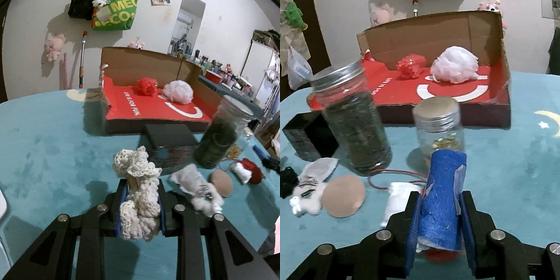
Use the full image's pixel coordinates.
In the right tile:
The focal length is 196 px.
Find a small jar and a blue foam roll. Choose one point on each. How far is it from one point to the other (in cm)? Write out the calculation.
Small jar: pixel (438, 129), depth ≈ 15.9 cm
Blue foam roll: pixel (443, 198), depth ≈ 10.6 cm
Gap across the image ≈ 4.4 cm
Depth gap = 15.9 − 10.6 = 5.3 cm
Straight-line distance = √(gap across the image² + depth gap²) = √(4.4² + 5.3²) = 6.9 cm
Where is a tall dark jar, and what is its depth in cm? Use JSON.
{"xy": [354, 122], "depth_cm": 17.6}
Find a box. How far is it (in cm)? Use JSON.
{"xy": [440, 40], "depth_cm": 41.7}
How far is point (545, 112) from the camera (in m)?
0.268
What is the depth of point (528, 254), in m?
0.065
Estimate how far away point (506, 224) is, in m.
0.152
